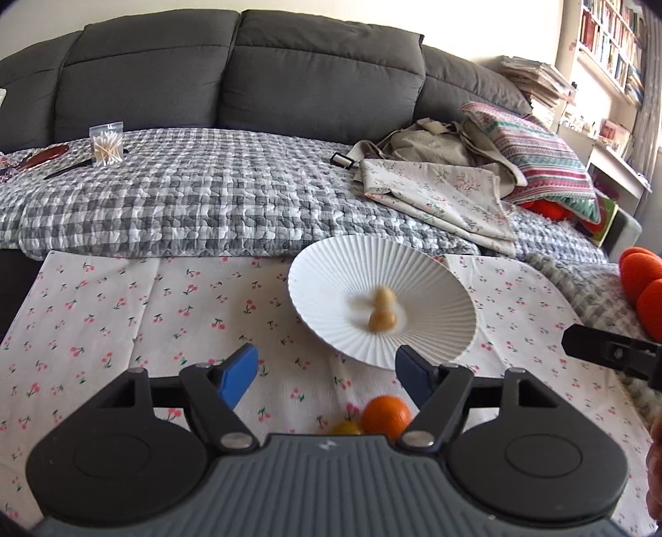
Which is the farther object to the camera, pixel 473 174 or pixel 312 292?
pixel 473 174

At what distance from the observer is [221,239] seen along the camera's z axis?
0.378 m

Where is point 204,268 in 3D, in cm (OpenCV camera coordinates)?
(-15.3, -1.2, 36.5)

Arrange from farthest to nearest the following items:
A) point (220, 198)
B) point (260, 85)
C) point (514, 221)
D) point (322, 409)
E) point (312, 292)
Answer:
point (260, 85) → point (514, 221) → point (220, 198) → point (312, 292) → point (322, 409)

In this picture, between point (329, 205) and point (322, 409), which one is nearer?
point (322, 409)

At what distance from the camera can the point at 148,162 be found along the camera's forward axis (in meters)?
0.447

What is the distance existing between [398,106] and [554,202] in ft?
1.729

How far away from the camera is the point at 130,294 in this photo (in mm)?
306

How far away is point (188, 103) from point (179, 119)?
51 millimetres

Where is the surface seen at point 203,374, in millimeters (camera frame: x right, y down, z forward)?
(-39, 31, 90)

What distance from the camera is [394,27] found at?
0.838 meters

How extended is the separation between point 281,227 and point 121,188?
24.9 cm

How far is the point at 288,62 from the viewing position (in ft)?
2.348

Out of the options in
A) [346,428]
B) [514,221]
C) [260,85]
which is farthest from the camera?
[260,85]

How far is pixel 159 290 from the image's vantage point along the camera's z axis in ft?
1.061

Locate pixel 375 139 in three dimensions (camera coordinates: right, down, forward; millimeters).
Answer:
(140, -395, 809)

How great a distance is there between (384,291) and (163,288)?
0.845 feet

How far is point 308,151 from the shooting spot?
70.2 cm

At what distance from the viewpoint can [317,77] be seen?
732 mm

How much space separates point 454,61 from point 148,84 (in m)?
1.009

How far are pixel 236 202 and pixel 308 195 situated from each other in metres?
0.111

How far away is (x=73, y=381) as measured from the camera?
0.203 metres
